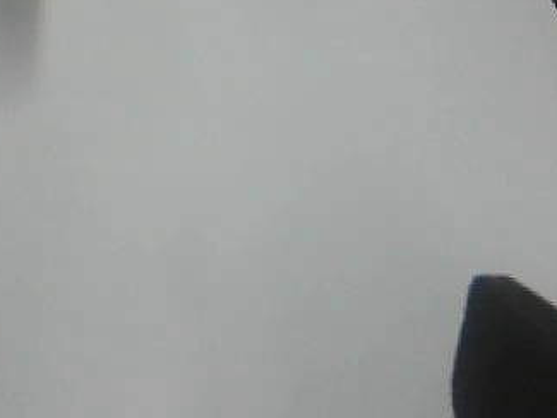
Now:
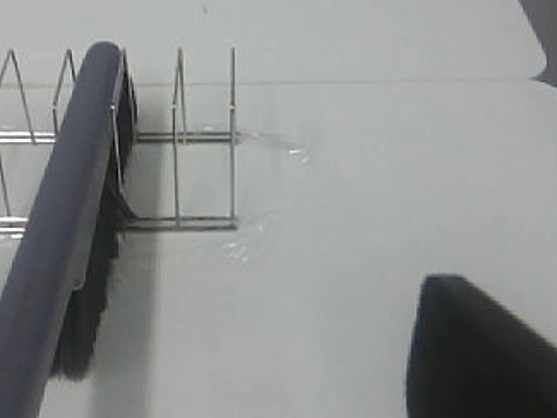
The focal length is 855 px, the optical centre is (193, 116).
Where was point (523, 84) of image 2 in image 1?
out of view
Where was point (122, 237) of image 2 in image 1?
out of view
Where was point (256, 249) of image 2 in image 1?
out of view
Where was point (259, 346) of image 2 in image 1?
out of view
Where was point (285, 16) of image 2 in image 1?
out of view
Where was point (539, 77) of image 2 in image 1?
out of view
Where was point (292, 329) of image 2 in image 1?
out of view
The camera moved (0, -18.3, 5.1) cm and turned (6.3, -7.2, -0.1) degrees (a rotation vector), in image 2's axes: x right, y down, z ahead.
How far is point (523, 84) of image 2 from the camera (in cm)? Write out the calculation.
Match in image 1: out of view, so can't triangulate
Estimated depth ≈ 66.3 cm
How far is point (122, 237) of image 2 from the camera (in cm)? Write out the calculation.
Match in image 1: out of view, so can't triangulate
Estimated depth ≈ 55.9 cm
